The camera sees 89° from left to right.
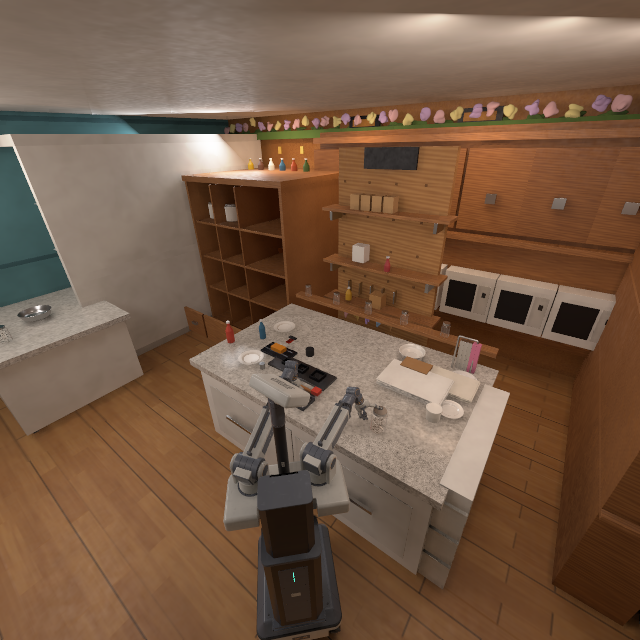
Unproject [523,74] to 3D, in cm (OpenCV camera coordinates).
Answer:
(136.1, -164.1, 217.6)

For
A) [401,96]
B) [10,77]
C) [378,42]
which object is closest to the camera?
[378,42]

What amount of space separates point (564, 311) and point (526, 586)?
2459 millimetres

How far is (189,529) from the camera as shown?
248.7 cm

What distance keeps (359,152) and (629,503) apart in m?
3.129

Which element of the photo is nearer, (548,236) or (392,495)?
(392,495)

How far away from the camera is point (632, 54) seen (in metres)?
1.700

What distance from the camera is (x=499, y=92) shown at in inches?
119.30

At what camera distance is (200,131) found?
5.259 metres

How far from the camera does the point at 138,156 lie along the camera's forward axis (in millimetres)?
3877

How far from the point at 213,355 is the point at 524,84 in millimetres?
3393

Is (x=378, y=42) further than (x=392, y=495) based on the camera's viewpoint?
No

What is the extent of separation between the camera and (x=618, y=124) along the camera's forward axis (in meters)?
2.721

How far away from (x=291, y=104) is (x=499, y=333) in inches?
141.66

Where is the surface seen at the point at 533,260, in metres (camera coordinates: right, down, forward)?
(2.280, -0.636, 3.476)

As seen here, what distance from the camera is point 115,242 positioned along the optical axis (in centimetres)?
393.1

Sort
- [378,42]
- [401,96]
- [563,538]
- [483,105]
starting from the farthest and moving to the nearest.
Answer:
[483,105] → [401,96] → [563,538] → [378,42]

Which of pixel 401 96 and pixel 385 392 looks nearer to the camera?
pixel 385 392

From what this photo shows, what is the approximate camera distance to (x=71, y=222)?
11.580 feet

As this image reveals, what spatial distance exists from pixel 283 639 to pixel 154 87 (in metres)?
3.614

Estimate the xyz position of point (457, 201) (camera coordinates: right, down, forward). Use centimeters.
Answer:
(154.4, -133.1, 365.4)

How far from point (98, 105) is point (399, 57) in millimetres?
3171

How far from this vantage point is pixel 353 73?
2005mm
